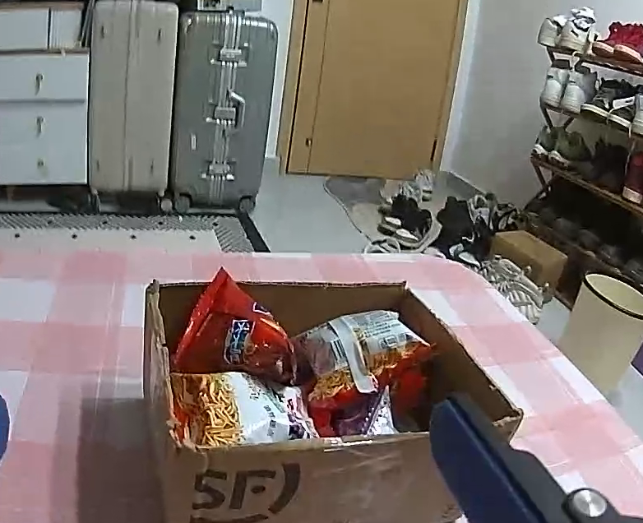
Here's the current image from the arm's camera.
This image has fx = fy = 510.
- is the cream bin closer than 2 m to the camera
Format: JSON
- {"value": true}
- Is the open cardboard box @ x=314, y=495 nearer to the camera than pixel x=633, y=309, or the other way round? Format: JSON
- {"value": "open cardboard box @ x=314, y=495"}
- Length of the straight line joining pixel x=47, y=179 and pixel x=267, y=25 in meters? Format: JSON
- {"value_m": 0.96}
- Do you have the pink checked tablecloth in sight? Format: JSON
- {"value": true}
- Where in the image do you see a red bag, and how far from the camera (in meters)? Format: JSON
- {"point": [232, 335], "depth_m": 0.32}
